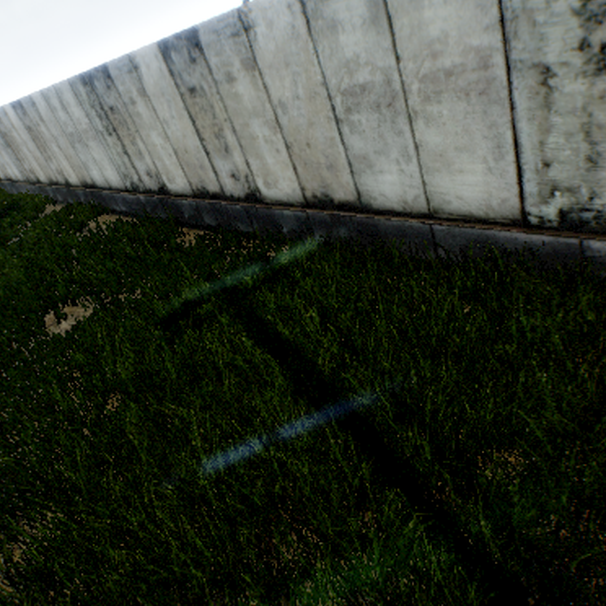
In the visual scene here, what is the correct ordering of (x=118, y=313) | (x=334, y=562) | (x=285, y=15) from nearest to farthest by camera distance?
(x=334, y=562) < (x=285, y=15) < (x=118, y=313)

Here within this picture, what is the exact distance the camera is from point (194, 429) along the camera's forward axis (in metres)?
5.16

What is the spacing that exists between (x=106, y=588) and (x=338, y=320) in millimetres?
3874

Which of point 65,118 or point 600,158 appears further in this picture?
point 65,118

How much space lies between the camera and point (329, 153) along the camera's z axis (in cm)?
757

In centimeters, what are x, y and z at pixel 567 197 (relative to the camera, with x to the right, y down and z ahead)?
(262, -103, 549)

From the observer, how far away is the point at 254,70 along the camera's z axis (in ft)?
25.2

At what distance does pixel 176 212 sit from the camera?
41.0 ft

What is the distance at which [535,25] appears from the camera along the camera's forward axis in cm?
481

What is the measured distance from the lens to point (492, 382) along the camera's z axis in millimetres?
4951

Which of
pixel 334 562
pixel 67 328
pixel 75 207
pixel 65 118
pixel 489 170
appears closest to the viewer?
pixel 334 562

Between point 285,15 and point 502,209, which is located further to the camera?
point 285,15

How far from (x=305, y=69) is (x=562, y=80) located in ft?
10.6

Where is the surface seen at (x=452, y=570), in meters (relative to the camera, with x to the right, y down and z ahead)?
(1.02, 1.86, 3.56)

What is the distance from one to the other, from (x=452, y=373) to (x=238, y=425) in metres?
2.35

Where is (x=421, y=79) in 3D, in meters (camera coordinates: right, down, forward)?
(1.24, -2.38, 5.88)

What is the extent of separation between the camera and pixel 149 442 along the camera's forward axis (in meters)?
5.85

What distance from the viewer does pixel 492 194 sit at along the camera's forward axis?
19.9 feet

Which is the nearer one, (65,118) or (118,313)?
(118,313)

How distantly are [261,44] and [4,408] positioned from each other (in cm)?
682

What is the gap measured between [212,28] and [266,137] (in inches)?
65.9

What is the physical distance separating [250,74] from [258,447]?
18.0 ft

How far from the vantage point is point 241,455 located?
4.93m
